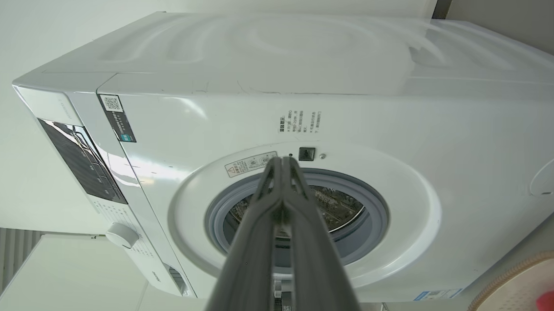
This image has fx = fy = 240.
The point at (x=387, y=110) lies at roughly 27 centimetres from the camera.
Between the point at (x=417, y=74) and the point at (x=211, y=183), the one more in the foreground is the point at (x=417, y=74).
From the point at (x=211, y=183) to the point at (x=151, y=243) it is 22 centimetres.
